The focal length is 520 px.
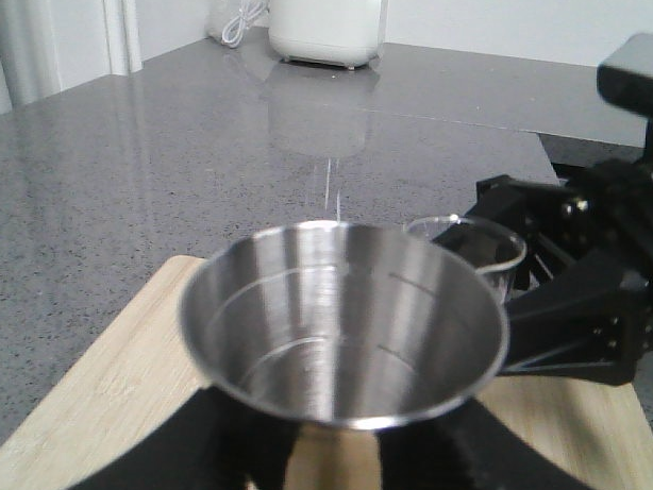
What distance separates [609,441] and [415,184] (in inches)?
12.69

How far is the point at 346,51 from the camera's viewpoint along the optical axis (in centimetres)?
90.9

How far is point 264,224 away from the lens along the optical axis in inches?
16.91

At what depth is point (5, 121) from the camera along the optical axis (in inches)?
22.65

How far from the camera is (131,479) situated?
0.068m

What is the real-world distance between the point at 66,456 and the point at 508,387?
0.205 meters

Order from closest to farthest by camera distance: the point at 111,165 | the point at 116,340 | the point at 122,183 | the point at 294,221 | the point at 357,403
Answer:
the point at 357,403 → the point at 116,340 → the point at 294,221 → the point at 122,183 → the point at 111,165

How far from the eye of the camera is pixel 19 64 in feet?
2.053

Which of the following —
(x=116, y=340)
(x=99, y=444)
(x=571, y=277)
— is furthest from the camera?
(x=116, y=340)

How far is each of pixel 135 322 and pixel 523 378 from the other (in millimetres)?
209

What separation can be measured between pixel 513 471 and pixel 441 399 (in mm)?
48

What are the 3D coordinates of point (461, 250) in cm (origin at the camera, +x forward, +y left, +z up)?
(22.8, -5.9, -0.2)

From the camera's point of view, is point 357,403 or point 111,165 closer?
point 357,403

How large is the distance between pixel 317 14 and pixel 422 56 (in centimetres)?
33.0

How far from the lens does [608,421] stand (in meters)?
0.257

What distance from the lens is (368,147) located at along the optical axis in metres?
0.610

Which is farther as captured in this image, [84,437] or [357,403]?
[84,437]

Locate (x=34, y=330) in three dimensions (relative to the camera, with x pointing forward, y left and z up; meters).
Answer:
(0.301, 0.164, -0.048)

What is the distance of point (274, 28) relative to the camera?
3.026 feet

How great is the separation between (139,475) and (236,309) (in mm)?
56

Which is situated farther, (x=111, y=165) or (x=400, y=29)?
(x=400, y=29)

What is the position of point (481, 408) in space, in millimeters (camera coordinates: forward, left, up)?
(87, -25, -27)

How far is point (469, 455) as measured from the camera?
0.247ft
